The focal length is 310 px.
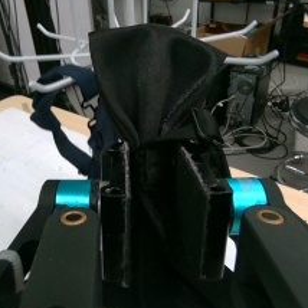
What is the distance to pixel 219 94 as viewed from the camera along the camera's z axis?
1.724 m

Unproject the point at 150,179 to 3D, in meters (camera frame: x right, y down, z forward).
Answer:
(-0.001, 0.009, 0.108)

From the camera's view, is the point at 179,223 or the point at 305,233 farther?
the point at 179,223

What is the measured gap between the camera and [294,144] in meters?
1.565

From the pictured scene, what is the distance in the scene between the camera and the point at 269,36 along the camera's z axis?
101.78 inches

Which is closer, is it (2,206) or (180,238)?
(180,238)

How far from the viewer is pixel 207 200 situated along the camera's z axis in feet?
0.260

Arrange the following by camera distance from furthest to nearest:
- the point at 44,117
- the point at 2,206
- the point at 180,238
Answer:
the point at 2,206 > the point at 44,117 > the point at 180,238

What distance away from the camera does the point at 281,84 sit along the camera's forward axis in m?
2.335

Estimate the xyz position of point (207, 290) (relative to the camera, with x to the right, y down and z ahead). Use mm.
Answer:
(16, 40, 95)

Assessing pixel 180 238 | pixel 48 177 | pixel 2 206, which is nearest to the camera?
pixel 180 238

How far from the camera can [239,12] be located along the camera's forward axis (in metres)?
2.911

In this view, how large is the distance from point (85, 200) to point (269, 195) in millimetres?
49

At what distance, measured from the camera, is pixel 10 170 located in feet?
1.519

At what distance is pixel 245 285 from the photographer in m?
0.074

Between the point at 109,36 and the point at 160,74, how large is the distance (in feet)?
0.080

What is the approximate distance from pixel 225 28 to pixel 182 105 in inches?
113.04

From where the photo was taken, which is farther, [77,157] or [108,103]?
[77,157]

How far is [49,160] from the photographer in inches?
19.11

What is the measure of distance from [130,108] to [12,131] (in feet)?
1.724

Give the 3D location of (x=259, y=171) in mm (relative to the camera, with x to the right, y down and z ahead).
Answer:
(505, 88, 1575)

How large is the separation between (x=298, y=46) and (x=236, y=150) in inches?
54.04
